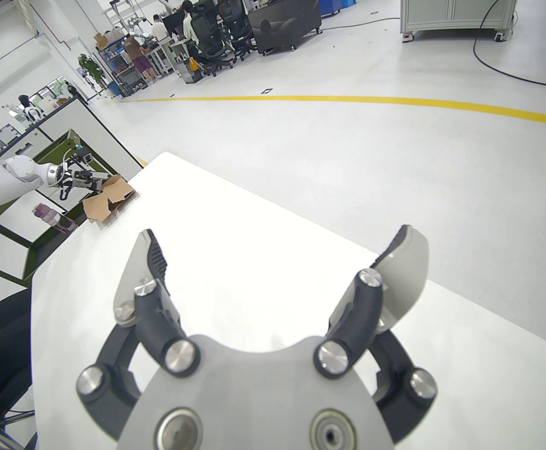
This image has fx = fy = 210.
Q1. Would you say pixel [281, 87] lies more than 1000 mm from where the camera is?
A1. Yes

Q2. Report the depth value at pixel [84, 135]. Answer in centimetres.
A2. 122.3 cm

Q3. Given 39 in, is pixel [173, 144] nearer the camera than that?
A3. No

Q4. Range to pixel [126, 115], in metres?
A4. 3.106 m

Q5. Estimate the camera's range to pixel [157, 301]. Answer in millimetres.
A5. 70 mm

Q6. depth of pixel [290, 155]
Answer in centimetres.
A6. 143.4 cm

